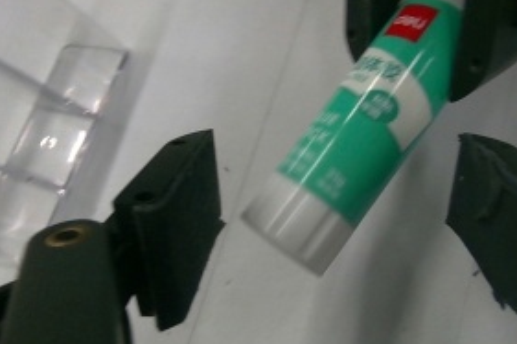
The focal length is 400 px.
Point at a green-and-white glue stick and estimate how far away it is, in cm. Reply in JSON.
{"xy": [337, 168], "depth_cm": 9.0}
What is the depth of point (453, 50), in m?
0.096
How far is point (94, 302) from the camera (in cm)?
6.1
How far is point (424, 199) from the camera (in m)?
0.137
